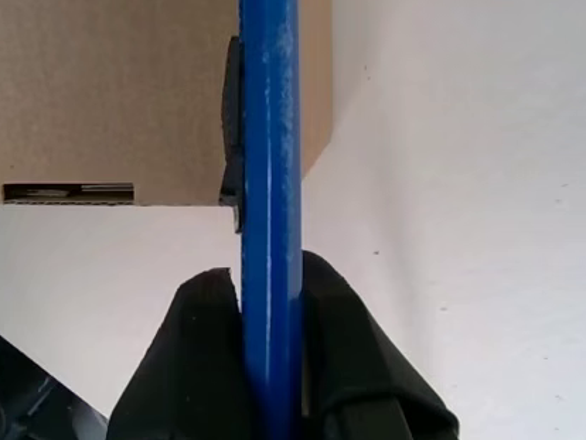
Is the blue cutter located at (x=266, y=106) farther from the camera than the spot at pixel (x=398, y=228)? No.
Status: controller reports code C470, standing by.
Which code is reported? The reported code is C470.
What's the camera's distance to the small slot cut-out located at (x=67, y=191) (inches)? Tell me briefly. Looking through the camera, the small slot cut-out located at (x=67, y=191) is about 4.6 in away.
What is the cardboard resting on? A white surface
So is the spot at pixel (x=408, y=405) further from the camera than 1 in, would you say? Yes.
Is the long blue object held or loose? It is held between the dark gripper fingers.
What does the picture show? A dark gripper holds a long blue object with a black part on its side, in front of a brown cardboard box on a speckled white surface.
